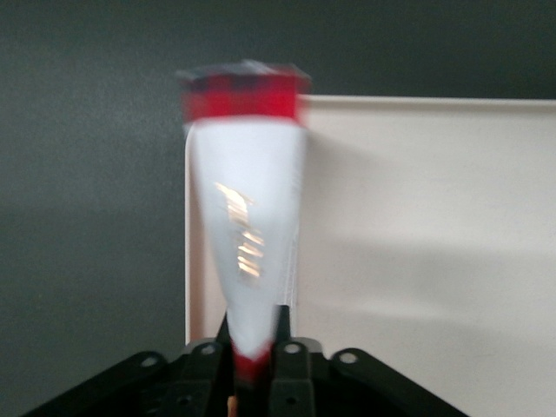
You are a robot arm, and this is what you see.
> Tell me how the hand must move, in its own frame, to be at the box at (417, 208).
right 100 mm, then up 46 mm, then forward 59 mm
